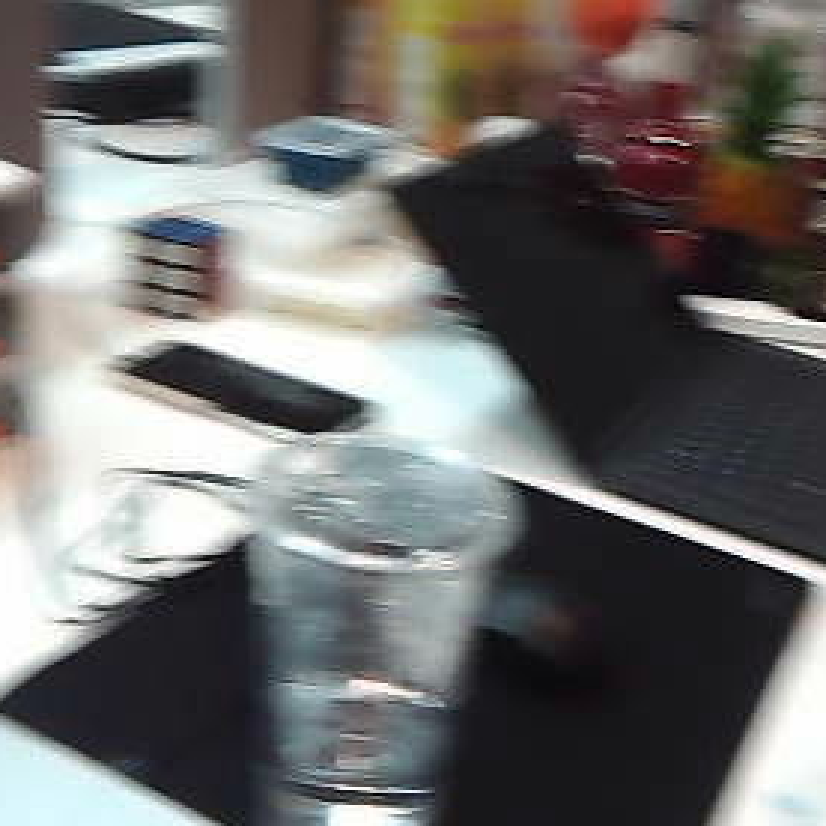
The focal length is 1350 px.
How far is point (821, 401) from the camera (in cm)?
97.1
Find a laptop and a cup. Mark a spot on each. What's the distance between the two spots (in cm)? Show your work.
Laptop: pixel (785, 448), depth ≈ 88.5 cm
Cup: pixel (383, 532), depth ≈ 44.5 cm
Difference in the image plane ≈ 24.7 cm
Depth difference = 88.5 - 44.5 = 44.0 cm
Distance = √(difference in the image plane² + depth difference²) = √(24.7² + 44.0²) = 50.5 cm
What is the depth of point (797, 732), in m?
0.63
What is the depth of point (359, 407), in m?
0.87
